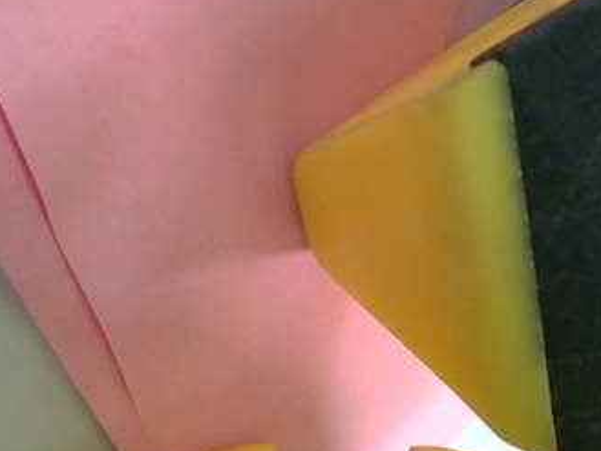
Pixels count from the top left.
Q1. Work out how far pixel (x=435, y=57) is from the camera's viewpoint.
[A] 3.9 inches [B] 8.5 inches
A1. A

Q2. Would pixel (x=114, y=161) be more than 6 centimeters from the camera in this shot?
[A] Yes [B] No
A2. A

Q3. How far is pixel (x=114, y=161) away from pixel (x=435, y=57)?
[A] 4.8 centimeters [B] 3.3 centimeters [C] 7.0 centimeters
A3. A

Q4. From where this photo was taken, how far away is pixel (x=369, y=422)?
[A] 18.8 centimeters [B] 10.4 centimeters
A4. B

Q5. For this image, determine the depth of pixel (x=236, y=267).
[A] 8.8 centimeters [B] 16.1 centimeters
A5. A

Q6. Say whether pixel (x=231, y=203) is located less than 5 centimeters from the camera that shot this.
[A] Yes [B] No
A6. B

